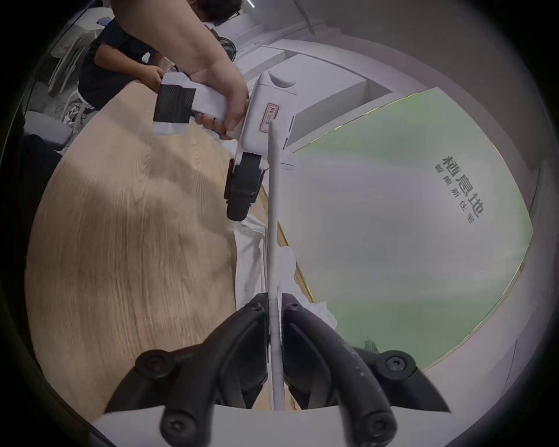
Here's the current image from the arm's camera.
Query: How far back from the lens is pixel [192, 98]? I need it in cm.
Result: The depth is 14.9 cm.
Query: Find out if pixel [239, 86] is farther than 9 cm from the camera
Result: yes
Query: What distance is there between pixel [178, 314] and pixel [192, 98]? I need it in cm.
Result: 26.7 cm or so.
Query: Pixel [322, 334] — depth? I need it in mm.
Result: Around 61 mm.
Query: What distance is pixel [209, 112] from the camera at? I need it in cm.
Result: It's 16.7 cm away.
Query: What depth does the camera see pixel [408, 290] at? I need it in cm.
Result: Around 44.1 cm.
